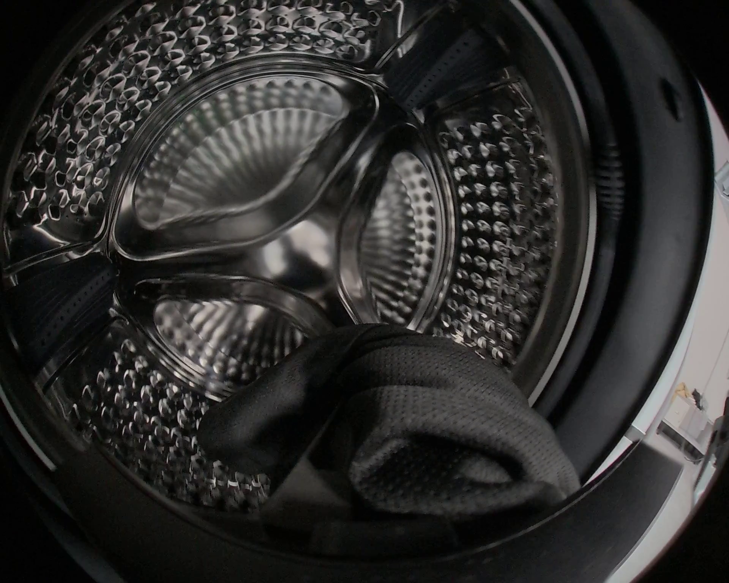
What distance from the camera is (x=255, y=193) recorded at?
17.6cm

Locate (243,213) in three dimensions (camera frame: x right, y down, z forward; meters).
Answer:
(-0.125, -0.081, 0.177)

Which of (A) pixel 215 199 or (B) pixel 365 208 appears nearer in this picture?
(A) pixel 215 199

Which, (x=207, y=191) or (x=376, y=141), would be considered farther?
(x=376, y=141)

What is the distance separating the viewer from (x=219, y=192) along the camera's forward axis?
165mm

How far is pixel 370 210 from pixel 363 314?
140 millimetres

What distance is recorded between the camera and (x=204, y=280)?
0.187m

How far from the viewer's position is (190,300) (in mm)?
188

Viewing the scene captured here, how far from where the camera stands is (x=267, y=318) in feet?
0.765

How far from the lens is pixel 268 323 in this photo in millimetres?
235

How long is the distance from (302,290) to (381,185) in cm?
17.0

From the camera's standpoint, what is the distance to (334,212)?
0.211 metres

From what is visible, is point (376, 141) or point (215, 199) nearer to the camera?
point (215, 199)

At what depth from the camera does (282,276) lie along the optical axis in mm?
218

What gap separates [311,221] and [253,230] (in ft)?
0.204

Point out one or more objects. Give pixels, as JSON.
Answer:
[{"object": "dimpled steel drum", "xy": [251, 152]}]

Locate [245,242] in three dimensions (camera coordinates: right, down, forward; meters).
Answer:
(-0.127, -0.051, 0.187)

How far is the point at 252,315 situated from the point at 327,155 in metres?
0.211
